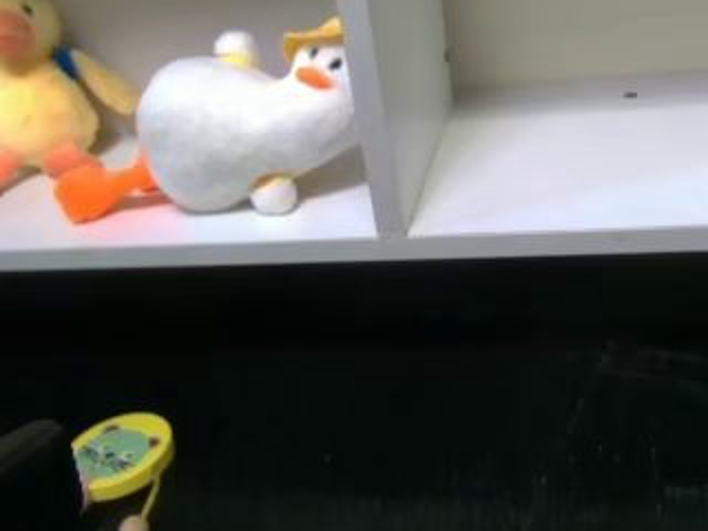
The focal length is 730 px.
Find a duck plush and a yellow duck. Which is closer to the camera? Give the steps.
Duck plush: at (244, 127), depth ≈ 34.8 cm
Yellow duck: at (38, 116), depth ≈ 42.1 cm
Depths: 34.8 < 42.1
Closer: duck plush
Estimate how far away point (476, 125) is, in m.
0.44
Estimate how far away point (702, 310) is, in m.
0.39
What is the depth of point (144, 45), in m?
0.47
